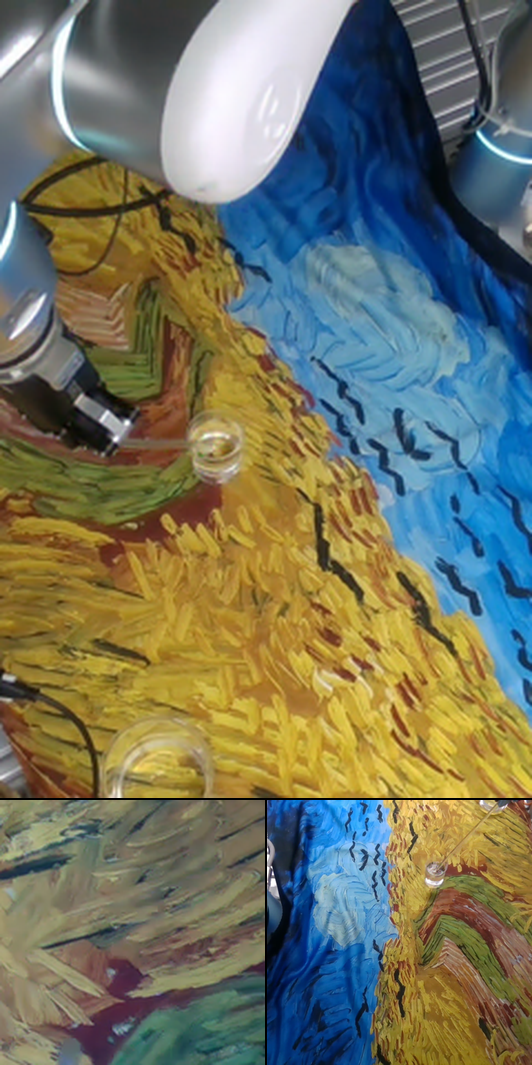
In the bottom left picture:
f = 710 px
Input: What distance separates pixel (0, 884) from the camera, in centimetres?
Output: The depth is 47.9 centimetres.
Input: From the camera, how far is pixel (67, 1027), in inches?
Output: It's 19.2 inches away.
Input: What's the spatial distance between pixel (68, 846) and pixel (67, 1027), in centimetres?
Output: roughly 12.4 centimetres
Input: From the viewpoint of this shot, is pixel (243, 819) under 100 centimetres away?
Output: Yes.
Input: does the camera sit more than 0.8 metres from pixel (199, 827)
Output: No.
